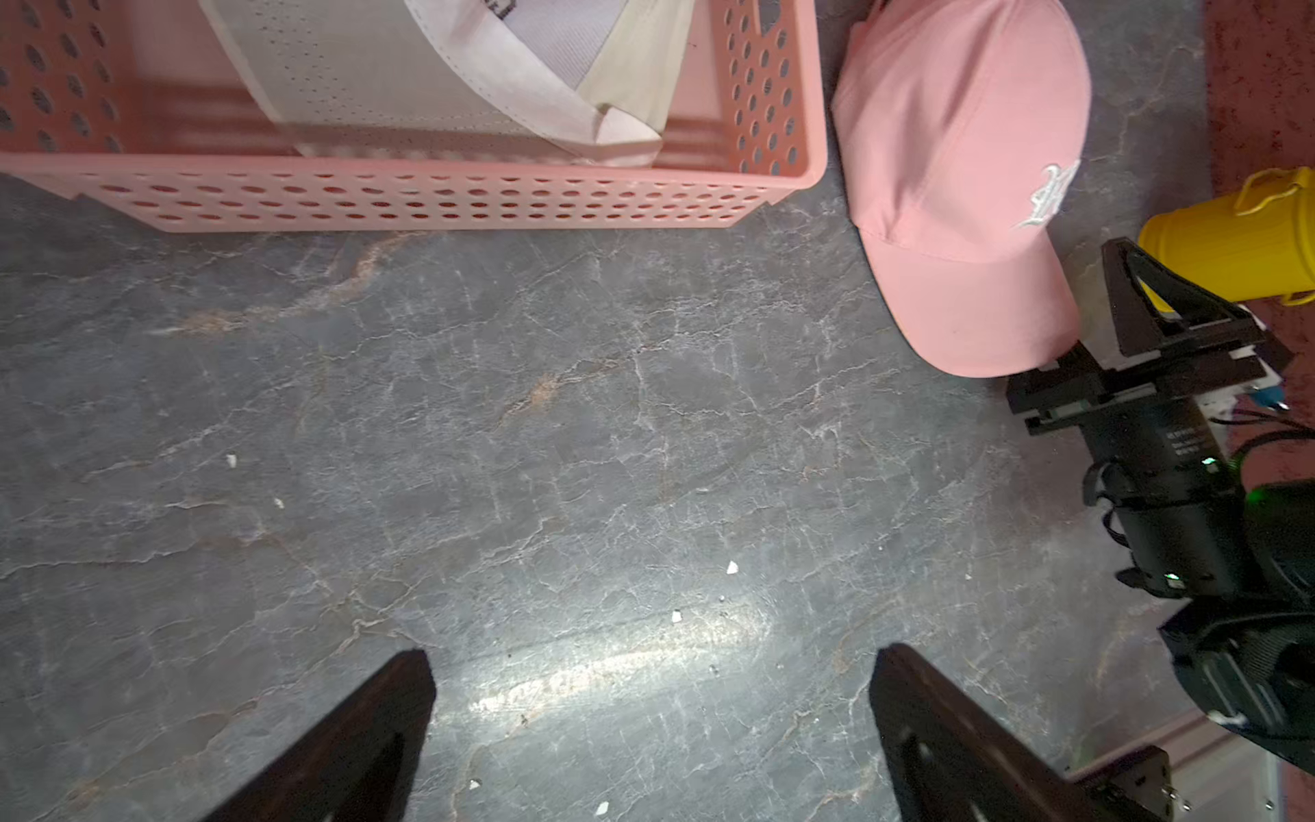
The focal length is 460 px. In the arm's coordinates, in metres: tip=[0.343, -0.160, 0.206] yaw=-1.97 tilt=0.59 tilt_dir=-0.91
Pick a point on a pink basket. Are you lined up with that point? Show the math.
Pink basket: pixel (134, 124)
Going straight down, the gripper lands at: (553, 508)
Error right in the image ≈ -0.195 m
Error up in the image ≈ 0.179 m
Image right, in the arm's axes = (cos(yaw), sin(yaw)) = (cos(-1.97), sin(-1.97)) = (-0.389, -0.921)
Image up, in the arm's axes = (-sin(yaw), cos(yaw)) = (0.921, -0.389)
Move = error right × image right + error up × image up = -0.195 × (-0.389, -0.921) + 0.179 × (0.921, -0.389) = (0.241, 0.110) m
Goal = tip + move = (0.343, -0.160) + (0.241, 0.110) = (0.584, -0.050) m
Length of the move = √(0.241² + 0.110²) = 0.265 m
Lined up (within 0.02 m)? 0.265 ≥ 0.02, so no
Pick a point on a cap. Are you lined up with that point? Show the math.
Cap: pixel (961, 104)
Going straight down, the gripper lands at: (553, 508)
Error right in the image ≈ 0.232 m
Error up in the image ≈ 0.228 m
Image right, in the arm's axes = (cos(yaw), sin(yaw)) = (cos(-1.97), sin(-1.97)) = (-0.389, -0.921)
Image up, in the arm's axes = (-sin(yaw), cos(yaw)) = (0.921, -0.389)
Move = error right × image right + error up × image up = 0.232 × (-0.389, -0.921) + 0.228 × (0.921, -0.389) = (0.120, -0.302) m
Goal = tip + move = (0.343, -0.160) + (0.120, -0.302) = (0.463, -0.462) m
Length of the move = √(0.120² + (-0.302)²) = 0.325 m
Lined up (within 0.02 m)? 0.325 ≥ 0.02, so no
